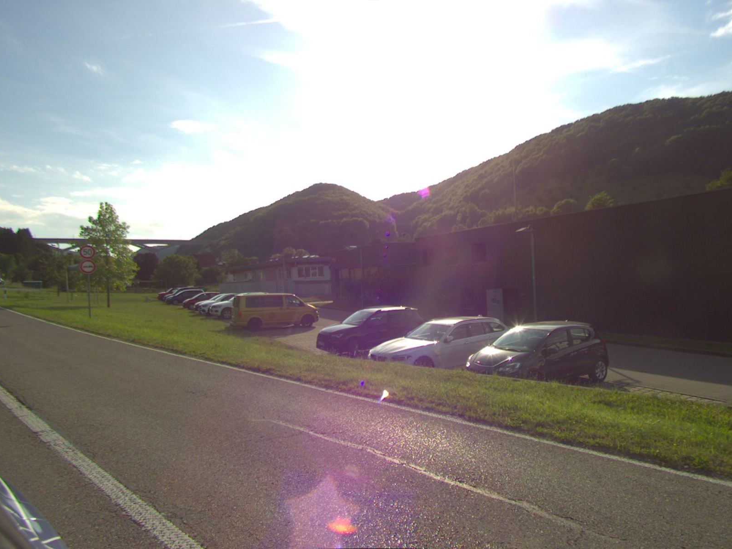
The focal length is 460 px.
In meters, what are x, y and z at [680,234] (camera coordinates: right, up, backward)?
(12.60, 1.55, -18.00)

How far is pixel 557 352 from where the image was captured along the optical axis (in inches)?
401

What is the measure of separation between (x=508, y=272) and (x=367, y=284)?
11.5 meters

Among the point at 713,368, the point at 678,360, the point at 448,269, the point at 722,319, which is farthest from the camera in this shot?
the point at 448,269

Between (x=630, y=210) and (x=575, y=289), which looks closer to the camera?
(x=630, y=210)

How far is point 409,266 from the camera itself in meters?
34.0

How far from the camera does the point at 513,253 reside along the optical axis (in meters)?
25.5

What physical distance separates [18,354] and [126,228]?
29.4 metres

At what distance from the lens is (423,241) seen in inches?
1280

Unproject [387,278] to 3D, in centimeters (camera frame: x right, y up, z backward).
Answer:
(159, -28, -3360)

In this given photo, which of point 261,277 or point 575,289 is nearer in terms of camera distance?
point 575,289

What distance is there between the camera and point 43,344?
11365mm

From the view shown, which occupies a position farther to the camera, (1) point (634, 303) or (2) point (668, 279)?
(1) point (634, 303)

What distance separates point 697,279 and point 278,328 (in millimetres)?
20604

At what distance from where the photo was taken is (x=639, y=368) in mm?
12751

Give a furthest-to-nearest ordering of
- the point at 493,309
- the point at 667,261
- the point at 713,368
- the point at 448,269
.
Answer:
1. the point at 448,269
2. the point at 493,309
3. the point at 667,261
4. the point at 713,368

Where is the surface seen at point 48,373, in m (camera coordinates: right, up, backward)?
(-5.28, -1.60, -7.73)

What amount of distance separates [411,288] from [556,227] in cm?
1307

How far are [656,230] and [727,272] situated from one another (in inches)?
118

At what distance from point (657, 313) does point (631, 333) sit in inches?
58.4

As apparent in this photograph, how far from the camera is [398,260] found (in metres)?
36.9

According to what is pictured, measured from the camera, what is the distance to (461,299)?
96.7 feet

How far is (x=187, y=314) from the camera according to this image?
120 ft
